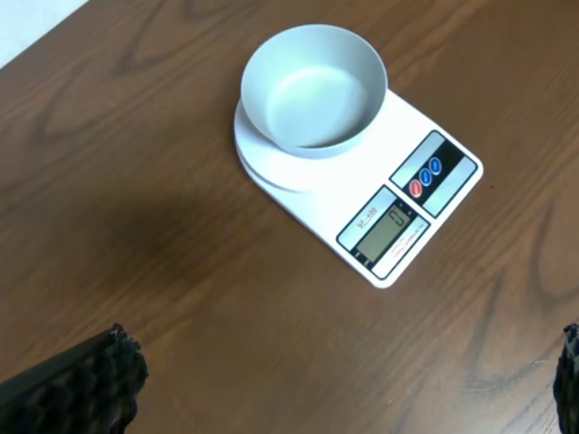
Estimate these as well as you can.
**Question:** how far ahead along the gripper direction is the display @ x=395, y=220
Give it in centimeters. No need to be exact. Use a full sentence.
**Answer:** The forward distance from the fingertips along the gripper's pointing direction to the display @ x=395, y=220 is 27 centimeters.

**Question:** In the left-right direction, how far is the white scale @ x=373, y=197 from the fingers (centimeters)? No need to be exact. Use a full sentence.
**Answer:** The lateral shift required before the jaws line up with the white scale @ x=373, y=197 is 2 centimeters right.

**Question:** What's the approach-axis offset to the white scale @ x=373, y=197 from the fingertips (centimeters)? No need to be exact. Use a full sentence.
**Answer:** The approach-axis offset between the TCP and the white scale @ x=373, y=197 is 29 centimeters.

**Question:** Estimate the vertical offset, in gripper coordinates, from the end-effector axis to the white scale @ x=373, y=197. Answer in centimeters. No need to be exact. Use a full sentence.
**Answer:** The gripper's vertical error to the white scale @ x=373, y=197, expressed in its own frame, is 10 centimeters down.

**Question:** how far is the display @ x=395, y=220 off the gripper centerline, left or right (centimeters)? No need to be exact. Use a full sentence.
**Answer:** Taken left-right from the claw, the display @ x=395, y=220 is located 4 centimeters right.

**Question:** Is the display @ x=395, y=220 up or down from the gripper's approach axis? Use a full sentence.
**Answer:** In the tool frame, the vertical direction toward the display @ x=395, y=220 is down.

